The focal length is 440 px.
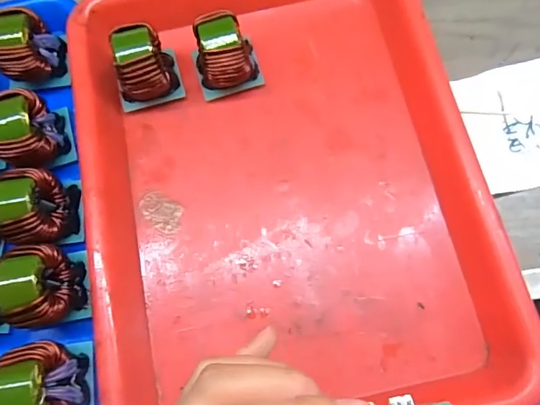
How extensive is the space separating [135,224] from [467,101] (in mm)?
260

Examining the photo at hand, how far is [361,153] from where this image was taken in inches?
12.42

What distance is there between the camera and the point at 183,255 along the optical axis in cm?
30.4

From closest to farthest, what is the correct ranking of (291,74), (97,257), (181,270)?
1. (97,257)
2. (181,270)
3. (291,74)

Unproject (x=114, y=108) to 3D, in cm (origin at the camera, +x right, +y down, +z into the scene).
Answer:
(-11.5, -6.9, 32.9)

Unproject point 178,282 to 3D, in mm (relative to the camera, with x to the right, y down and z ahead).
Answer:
(-61, 54, 298)

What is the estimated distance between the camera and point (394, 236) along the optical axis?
0.29m

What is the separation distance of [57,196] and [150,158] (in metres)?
0.07

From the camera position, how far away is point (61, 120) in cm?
33.0

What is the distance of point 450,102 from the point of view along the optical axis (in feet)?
0.94

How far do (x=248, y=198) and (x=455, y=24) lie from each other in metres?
0.22

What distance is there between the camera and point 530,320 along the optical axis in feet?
0.80

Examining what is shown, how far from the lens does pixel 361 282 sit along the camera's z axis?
0.943 feet

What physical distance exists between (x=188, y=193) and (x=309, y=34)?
6.21 inches

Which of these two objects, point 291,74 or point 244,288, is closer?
point 244,288

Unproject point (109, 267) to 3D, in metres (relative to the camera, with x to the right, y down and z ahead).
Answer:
(-0.100, 0.040, 0.275)

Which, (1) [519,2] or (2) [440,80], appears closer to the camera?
(2) [440,80]

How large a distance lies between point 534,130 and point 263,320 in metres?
0.24

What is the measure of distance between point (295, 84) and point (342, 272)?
146 mm

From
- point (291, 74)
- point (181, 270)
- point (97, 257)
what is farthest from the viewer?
point (291, 74)

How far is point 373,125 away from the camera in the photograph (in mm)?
319

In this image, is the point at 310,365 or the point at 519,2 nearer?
the point at 310,365

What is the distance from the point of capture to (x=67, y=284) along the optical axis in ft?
0.94
